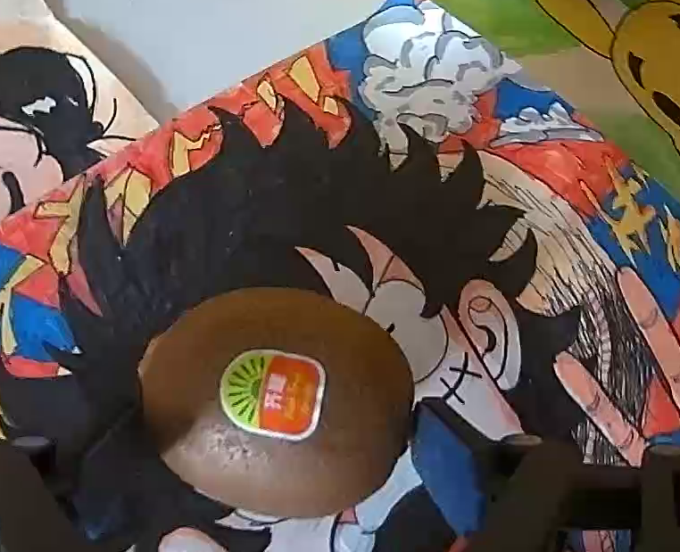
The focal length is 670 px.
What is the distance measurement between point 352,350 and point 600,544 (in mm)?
115

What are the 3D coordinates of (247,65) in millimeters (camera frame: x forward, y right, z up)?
(234, -33, 78)

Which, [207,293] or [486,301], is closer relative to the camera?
[207,293]

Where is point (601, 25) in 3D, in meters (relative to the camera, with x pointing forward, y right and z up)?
(0.301, 0.136, 0.125)

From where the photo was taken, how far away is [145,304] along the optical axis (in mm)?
185

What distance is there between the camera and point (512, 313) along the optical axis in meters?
0.217

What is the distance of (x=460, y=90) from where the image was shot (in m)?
0.247

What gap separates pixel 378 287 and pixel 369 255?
1.1cm

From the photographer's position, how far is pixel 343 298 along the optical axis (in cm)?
20.3

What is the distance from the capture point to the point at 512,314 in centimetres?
21.7

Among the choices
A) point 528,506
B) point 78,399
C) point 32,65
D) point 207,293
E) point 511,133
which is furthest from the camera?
point 511,133

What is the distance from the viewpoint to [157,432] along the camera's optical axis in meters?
0.143

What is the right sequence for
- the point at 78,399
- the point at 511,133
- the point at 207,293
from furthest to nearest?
the point at 511,133 → the point at 207,293 → the point at 78,399

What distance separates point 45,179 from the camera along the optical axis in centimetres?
19.4

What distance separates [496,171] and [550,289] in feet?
0.157

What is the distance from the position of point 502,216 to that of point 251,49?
112 millimetres

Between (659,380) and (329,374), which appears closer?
(329,374)

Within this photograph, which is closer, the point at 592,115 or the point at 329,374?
the point at 329,374

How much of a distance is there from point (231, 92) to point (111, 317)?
9.2 centimetres

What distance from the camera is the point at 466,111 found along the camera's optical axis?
0.803 feet

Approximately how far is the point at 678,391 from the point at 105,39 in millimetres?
243

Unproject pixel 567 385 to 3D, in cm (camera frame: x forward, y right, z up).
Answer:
(20.9, 7.6, -3.7)

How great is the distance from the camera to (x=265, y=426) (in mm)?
134
